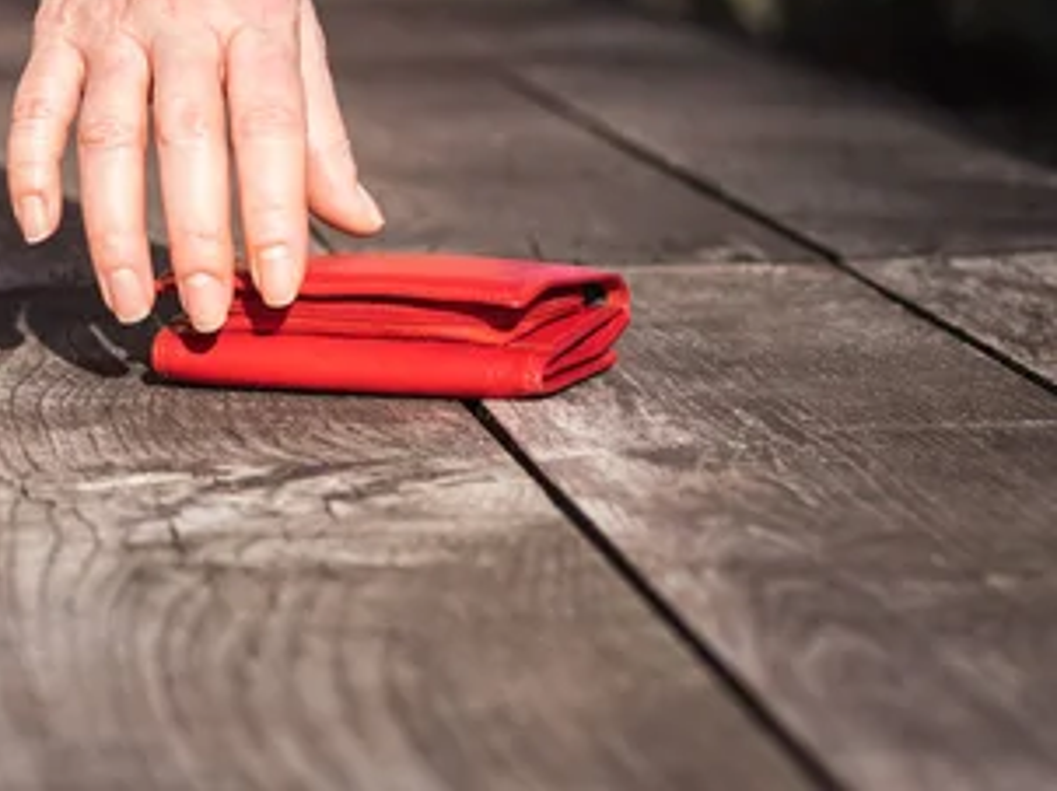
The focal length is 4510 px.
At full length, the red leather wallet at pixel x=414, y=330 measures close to 12.5 cm.
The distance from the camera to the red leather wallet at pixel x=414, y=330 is 119.2 cm.
